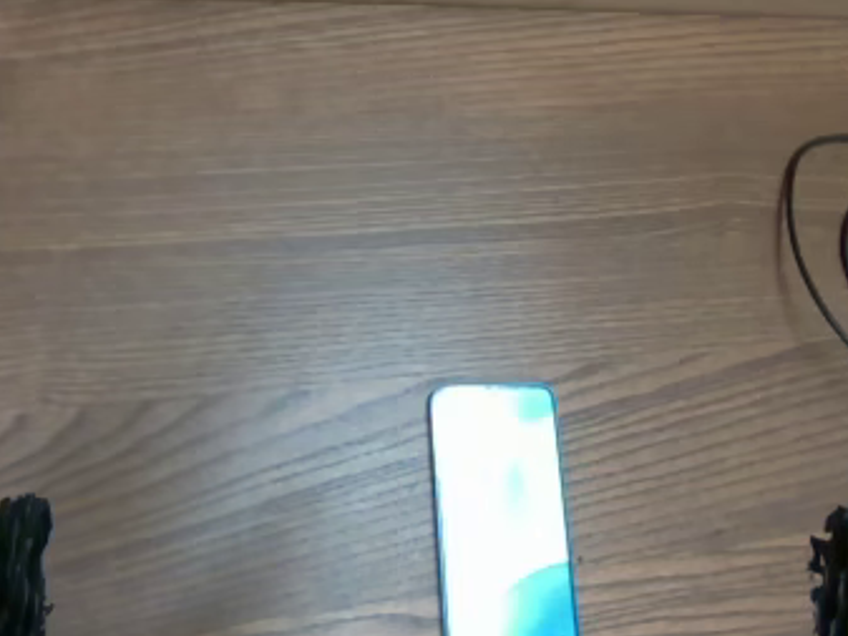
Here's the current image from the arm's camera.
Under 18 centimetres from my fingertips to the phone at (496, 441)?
no
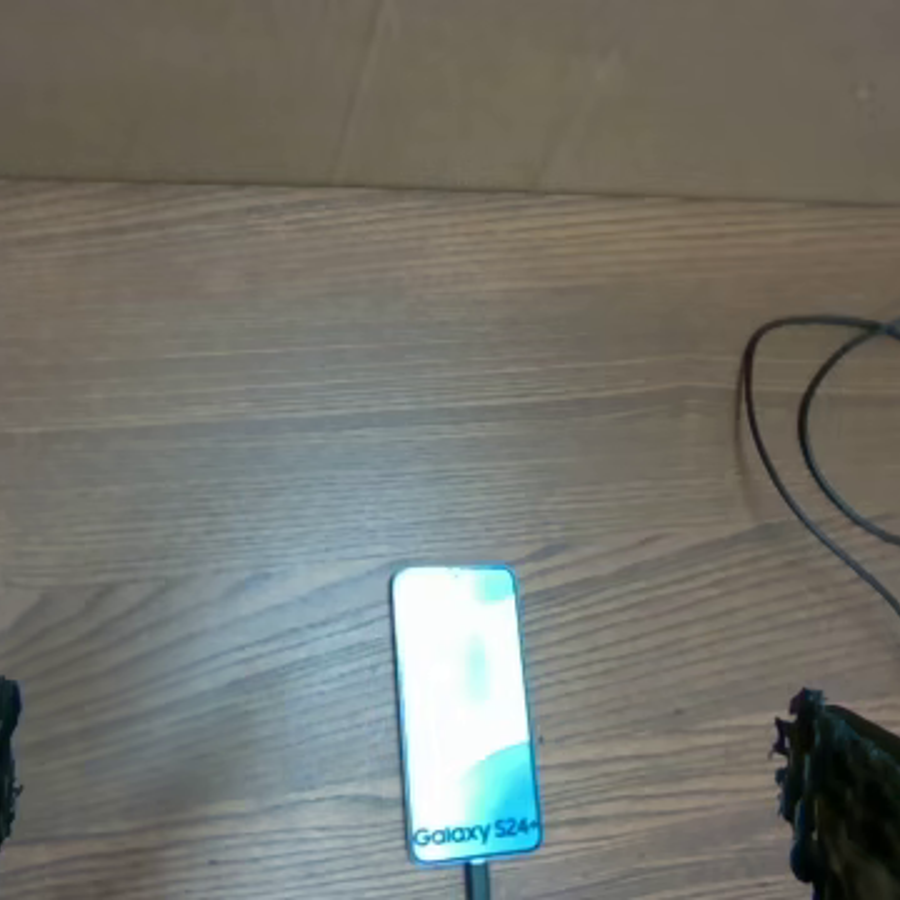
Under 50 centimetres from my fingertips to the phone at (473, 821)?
yes
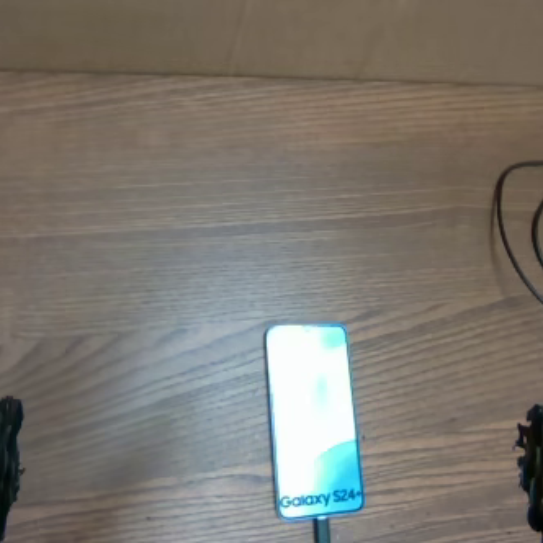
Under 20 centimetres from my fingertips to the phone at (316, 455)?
no
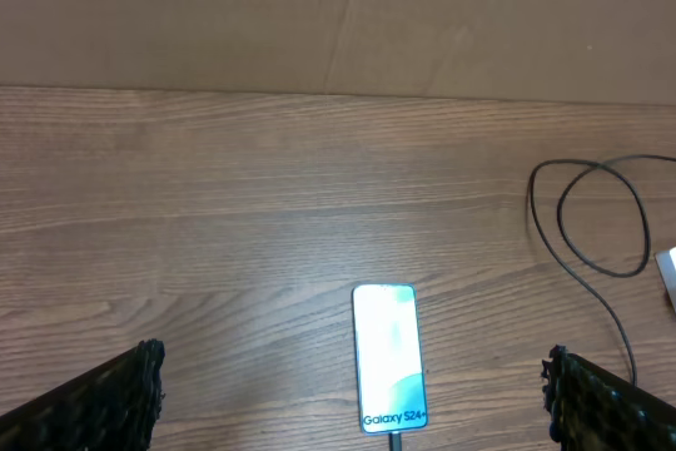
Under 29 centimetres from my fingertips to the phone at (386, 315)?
no
